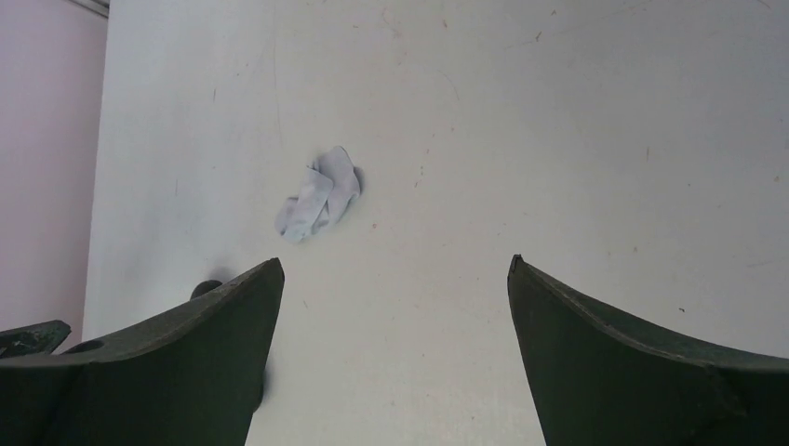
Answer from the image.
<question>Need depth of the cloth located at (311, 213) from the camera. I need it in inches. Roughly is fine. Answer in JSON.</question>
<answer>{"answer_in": 16}</answer>
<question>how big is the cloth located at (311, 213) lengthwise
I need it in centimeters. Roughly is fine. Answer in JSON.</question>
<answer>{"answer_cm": 11}</answer>
